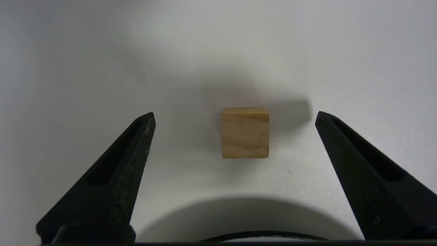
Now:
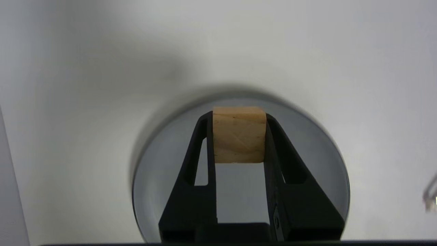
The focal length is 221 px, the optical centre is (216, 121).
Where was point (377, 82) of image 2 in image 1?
out of view
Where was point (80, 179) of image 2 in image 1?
out of view
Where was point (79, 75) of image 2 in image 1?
[23, 160]
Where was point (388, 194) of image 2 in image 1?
out of view
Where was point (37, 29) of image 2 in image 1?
out of view
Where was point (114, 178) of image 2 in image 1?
out of view
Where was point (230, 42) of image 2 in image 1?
hidden
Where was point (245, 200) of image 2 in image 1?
out of view
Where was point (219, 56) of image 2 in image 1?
hidden
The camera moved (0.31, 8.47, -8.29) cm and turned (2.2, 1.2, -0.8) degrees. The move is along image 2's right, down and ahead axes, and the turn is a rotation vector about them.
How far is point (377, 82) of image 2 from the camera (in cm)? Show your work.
Same point in image 1: out of view, so can't triangulate
Depth by eye ≈ 22.6 cm
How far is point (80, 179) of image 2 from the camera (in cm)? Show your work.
Same point in image 1: out of view, so can't triangulate
Depth by eye ≈ 26.2 cm
